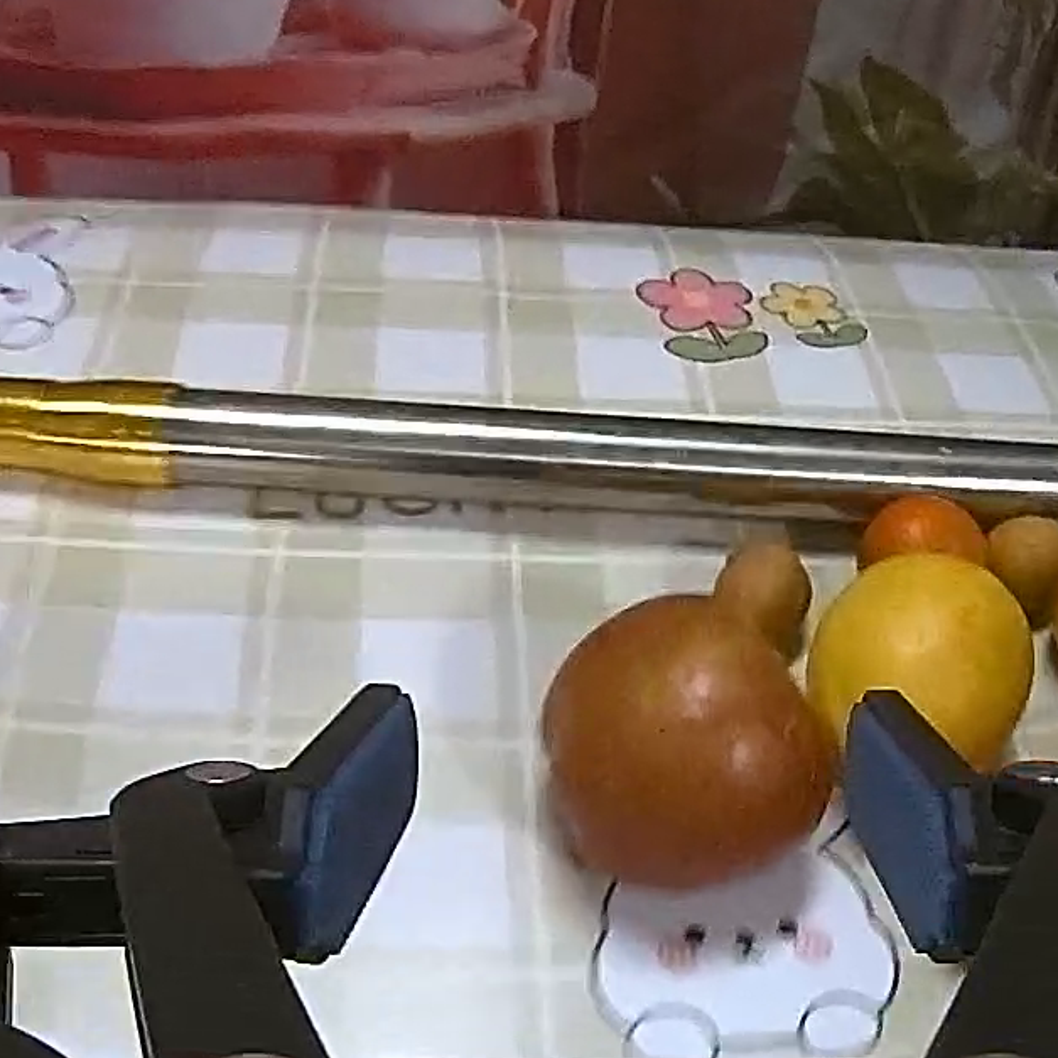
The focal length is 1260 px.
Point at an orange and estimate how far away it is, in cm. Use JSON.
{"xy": [915, 522], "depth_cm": 33.8}
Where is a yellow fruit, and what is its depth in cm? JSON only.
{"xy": [923, 628], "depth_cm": 28.5}
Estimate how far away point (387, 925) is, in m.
0.261
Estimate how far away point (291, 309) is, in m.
0.420
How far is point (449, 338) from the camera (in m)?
0.419
